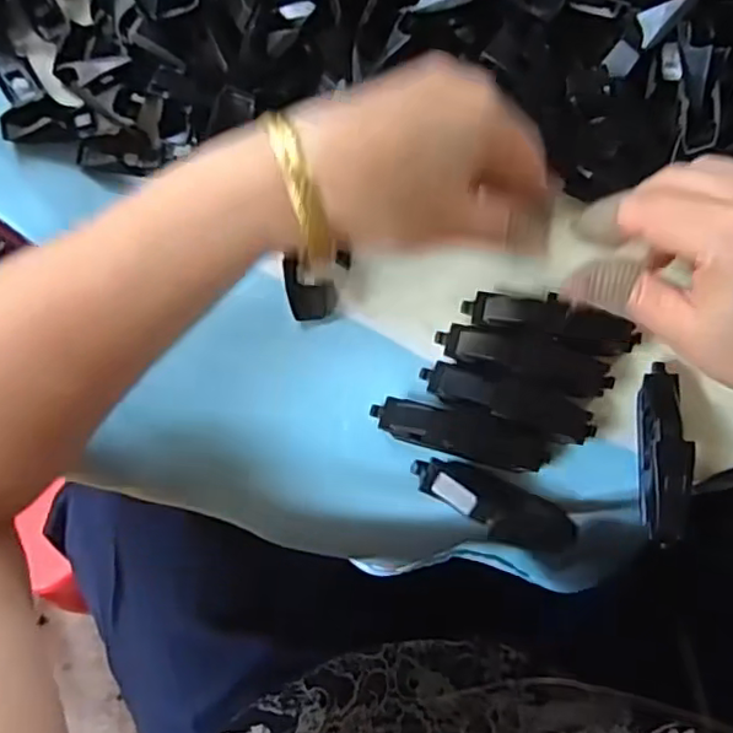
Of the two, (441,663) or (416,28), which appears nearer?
(416,28)

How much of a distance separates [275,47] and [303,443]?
0.185 metres

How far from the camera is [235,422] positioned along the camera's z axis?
0.332 meters

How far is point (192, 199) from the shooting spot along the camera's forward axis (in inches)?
9.57

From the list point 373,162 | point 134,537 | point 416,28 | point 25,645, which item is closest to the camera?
point 373,162

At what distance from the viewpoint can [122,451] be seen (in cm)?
33.1

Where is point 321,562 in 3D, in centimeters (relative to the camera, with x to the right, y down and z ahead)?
(-2.7, 13.0, 45.2)

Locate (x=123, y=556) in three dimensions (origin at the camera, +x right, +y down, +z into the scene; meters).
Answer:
(-0.131, 0.108, 0.400)

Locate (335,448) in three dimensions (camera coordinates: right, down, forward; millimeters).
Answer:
(-12, 40, 325)

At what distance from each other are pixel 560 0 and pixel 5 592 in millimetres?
346

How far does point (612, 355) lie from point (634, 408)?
1.04 inches

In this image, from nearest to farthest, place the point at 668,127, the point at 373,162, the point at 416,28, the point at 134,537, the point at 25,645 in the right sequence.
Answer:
the point at 373,162 < the point at 25,645 < the point at 668,127 < the point at 416,28 < the point at 134,537

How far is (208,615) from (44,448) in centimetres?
17.1

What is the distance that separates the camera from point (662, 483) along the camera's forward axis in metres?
0.283

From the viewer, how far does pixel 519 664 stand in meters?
0.448

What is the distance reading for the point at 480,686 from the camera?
0.421 m

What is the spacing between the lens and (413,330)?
0.333 meters

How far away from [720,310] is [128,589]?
33.9 centimetres

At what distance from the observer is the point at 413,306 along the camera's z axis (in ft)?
1.108

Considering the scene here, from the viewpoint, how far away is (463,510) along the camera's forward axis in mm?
294

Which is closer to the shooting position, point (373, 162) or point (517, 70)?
point (373, 162)

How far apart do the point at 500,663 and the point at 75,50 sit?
423 millimetres

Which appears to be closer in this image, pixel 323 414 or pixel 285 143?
pixel 285 143
